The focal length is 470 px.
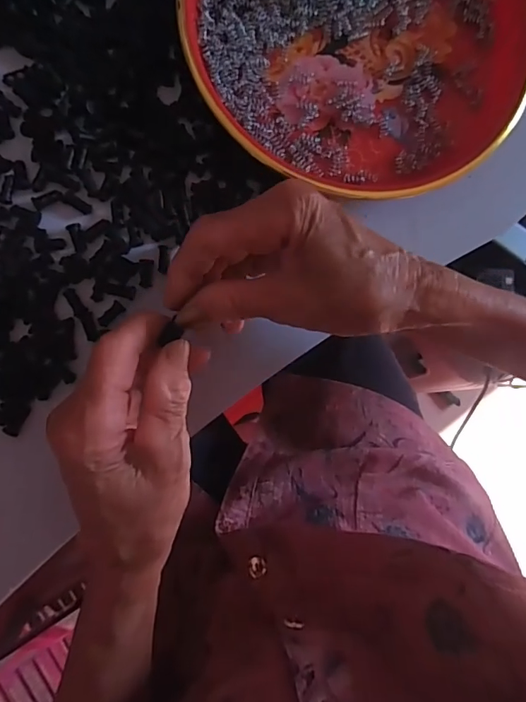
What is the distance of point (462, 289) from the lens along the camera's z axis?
21.5cm

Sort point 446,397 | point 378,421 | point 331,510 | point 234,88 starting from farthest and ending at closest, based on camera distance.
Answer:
point 446,397 → point 378,421 → point 331,510 → point 234,88

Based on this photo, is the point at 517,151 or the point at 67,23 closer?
the point at 67,23

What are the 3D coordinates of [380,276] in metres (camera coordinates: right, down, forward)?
(0.052, -0.034, 0.205)

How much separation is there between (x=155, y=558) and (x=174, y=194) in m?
0.197

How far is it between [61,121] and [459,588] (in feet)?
1.096

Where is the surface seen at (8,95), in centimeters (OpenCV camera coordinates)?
(-15.0, -15.0, 25.6)

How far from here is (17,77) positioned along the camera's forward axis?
25.7 cm

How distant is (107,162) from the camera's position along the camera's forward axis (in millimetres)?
266

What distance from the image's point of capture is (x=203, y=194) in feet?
0.907

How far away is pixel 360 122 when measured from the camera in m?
0.286

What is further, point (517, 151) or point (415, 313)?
point (517, 151)

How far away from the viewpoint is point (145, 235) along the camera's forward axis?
0.893ft

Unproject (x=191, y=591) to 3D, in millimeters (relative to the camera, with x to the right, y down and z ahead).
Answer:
(-57, 189, 395)

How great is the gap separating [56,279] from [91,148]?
0.081 metres

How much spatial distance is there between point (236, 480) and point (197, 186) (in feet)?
0.896

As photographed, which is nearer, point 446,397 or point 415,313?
point 415,313

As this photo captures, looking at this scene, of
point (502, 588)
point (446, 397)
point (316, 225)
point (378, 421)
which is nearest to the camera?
point (316, 225)

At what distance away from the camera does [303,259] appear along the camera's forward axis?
20.6 centimetres

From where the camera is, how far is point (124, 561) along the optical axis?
0.749ft

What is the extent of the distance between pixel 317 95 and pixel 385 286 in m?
0.156

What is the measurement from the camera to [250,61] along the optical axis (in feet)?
0.892

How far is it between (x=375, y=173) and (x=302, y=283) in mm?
128
